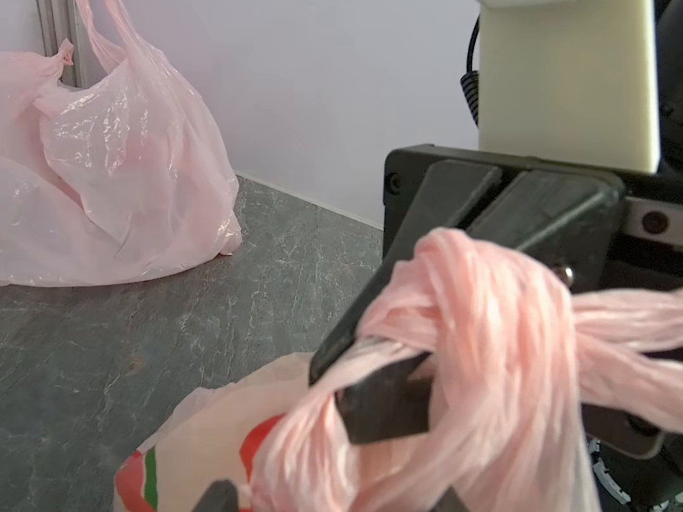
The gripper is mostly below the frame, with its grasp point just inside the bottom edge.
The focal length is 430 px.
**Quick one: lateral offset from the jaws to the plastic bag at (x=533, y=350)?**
36mm right, more or less.

